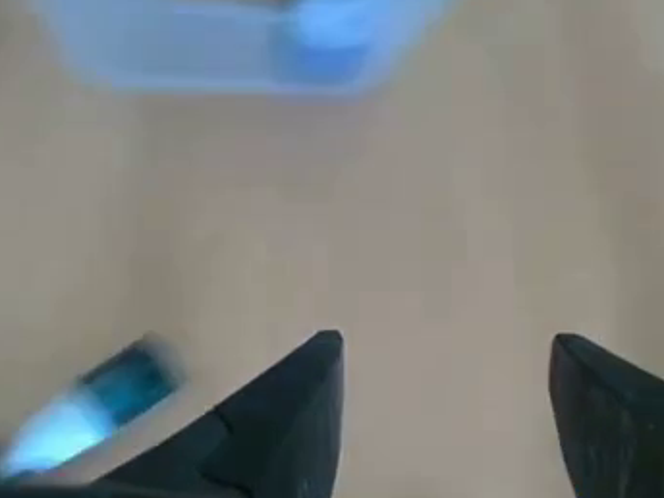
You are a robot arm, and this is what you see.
The blue-and-white bottle at pixel 83,412 to the point at 477,70, how far (cm)? Number only. Answer: 20.8
The point at 298,122 to the point at 305,87, how far (cm)? Number only. Answer: 1.6
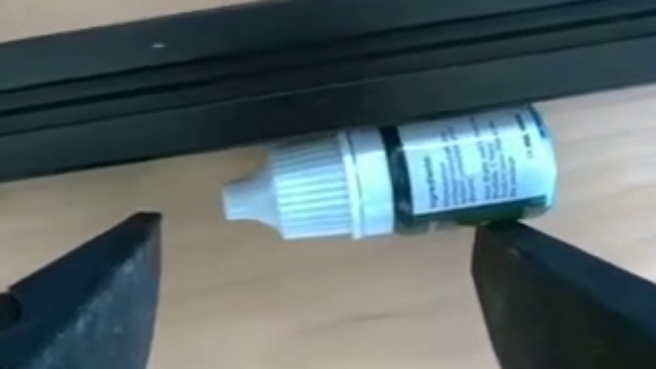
The point at 29,300 to the black frame rail at pixel 253,17, how far (cm)? Number only. Answer: 5.0
The point at 429,19 to the point at 288,208, how far (cm)? Number only. Answer: 3.5
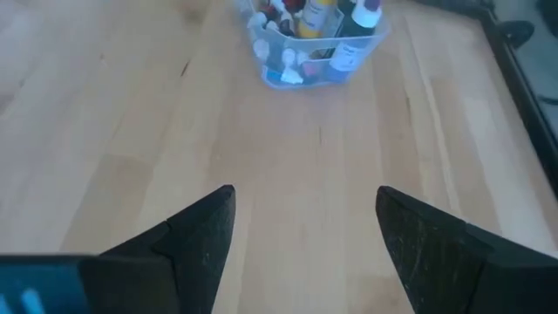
The point at 190,85 to the tray at pixel 318,44, how far (cm)? Number only. Answer: 14.6
The point at 299,179 to the point at 39,147, how far (cm)? Number only. Answer: 23.9
